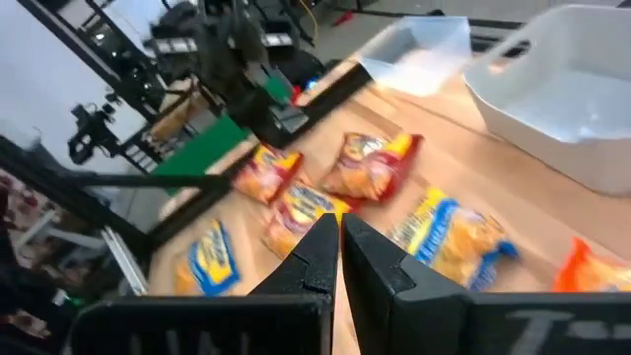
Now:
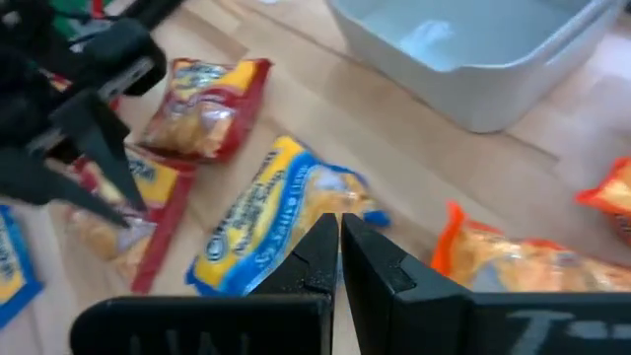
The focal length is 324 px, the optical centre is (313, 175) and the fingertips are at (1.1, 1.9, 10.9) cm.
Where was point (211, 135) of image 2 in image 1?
[376, 184]
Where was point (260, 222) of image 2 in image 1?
[414, 241]
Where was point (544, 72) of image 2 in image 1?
out of view
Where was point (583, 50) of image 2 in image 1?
out of view
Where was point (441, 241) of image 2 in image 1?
[565, 265]
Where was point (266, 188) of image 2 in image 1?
[420, 219]
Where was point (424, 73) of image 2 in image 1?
[553, 145]
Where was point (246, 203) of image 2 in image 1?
[404, 228]
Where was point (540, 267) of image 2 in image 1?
out of view
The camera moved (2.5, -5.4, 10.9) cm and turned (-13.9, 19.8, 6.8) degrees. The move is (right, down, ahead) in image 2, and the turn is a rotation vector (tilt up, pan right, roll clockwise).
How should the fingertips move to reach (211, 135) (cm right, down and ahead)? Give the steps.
Match in image 1: (376, 184)
Lens distortion: small
Corrected for the turn = (376, 184) rotated by (13.9, -19.8, -6.8) degrees = (259, 103)
Parallax in x = 259 − 211 = 48 px
Pixels from centre = 259 − 313 = -54 px
Depth = (focal length × move right − pixels from centre × move ahead) / parallax = (324 × 2.5 − (-54) × 10.9) / 48 = (810 − (-588.6)) / 48 = 1398.6 / 48 = 29.1 cm
Right of the camera = (x − centre x) × depth / focal length = (211 − 313) × 29.1 / 324 = -9.2 cm
Down from the camera = (y − centre y) × depth / focal length = (135 − 175) × 29.1 / 324 = -3.6 cm
From the fingertips = (right, down, depth) − fingertips = (-9.2, -3.6, 29.1) − (1.1, 1.9, 10.9) = (-10.3, -5.5, 18.2) cm
Between the fingers? no
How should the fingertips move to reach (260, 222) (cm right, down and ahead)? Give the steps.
Match in image 1: (414, 241)
Lens distortion: small
Corrected for the turn = (414, 241) rotated by (13.9, -19.8, -6.8) degrees = (300, 155)
Parallax in y = 155 − 222 = -67 px
Pixels from centre = 155 − 175 = -20 px
Depth = (focal length × move down − pixels from centre × move ahead) / parallax = (324 × (-5.4) − (-20) × 10.9) / (-67) = (-1749.6 − (-218)) / (-67) = -1531.6 / (-67) = 22.9 cm
Right of the camera = (x − centre x) × depth / focal length = (260 − 313) × 22.9 / 324 = -3.7 cm
Down from the camera = (y − centre y) × depth / focal length = (222 − 175) × 22.9 / 324 = 3.3 cm
From the fingertips = (right, down, depth) − fingertips = (-3.7, 3.3, 22.9) − (1.1, 1.9, 10.9) = (-4.8, 1.4, 12.0) cm
Between the fingers? no
